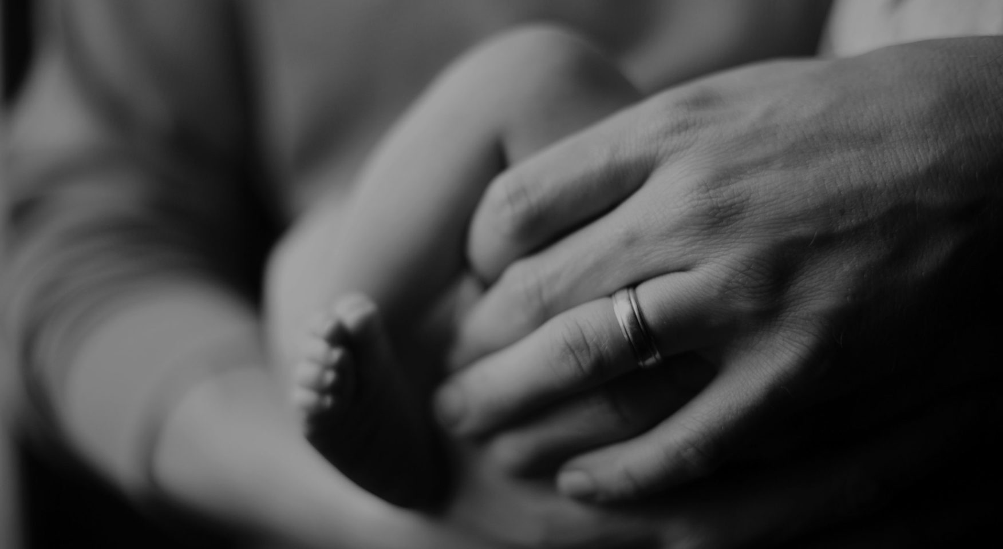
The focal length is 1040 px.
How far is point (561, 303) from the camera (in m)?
0.26
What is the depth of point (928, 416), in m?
0.26
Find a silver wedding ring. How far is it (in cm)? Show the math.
Location: (635, 327)
Opposite edges: (619, 290), (651, 367)
Size in the image = √((651 - 619)² + (367 - 290)²) = 83 px
True size ≈ 2.0 cm
Depth = focal length × true size / size in the image = 1040 × 2.0 / 83 = 25.1 cm
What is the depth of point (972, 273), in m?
0.24
